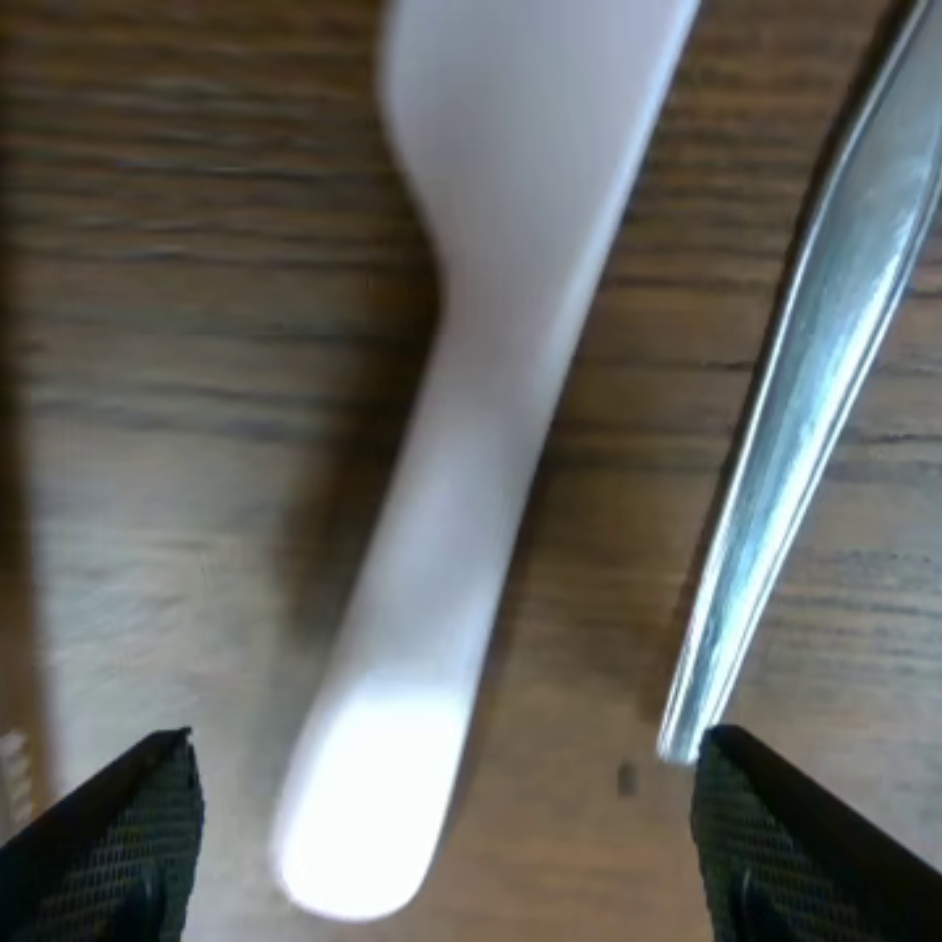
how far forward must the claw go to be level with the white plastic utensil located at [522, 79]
approximately 10 millimetres
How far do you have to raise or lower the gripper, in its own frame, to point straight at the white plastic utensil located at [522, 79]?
up: 70 millimetres
